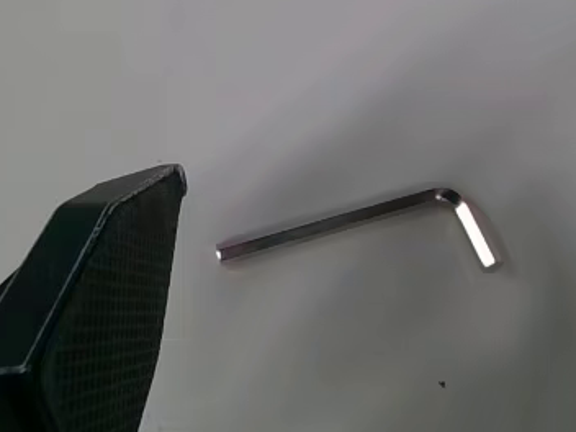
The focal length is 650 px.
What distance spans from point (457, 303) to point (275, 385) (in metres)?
0.046

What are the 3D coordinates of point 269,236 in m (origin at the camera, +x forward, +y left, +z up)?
(0.167, 0.005, -0.005)

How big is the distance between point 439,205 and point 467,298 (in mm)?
27

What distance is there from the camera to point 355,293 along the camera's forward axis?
0.511ft

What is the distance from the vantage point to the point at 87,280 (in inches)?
2.71

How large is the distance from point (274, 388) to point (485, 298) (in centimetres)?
5.3

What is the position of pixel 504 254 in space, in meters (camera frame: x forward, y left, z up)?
(0.156, -0.053, -0.009)

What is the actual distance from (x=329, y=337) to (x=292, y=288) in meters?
0.016

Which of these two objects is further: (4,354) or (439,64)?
(439,64)

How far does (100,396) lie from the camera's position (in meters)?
0.072

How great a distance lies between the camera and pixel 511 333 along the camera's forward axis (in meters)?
0.145

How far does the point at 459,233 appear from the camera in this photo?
162 millimetres

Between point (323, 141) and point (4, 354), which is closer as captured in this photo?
point (4, 354)

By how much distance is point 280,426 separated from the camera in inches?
5.16

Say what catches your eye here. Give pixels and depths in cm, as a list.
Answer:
- hex key (362, 216): 16.8 cm

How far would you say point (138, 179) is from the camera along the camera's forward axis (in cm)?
9.3

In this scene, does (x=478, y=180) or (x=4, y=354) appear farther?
(x=478, y=180)

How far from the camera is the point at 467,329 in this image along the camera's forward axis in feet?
0.483
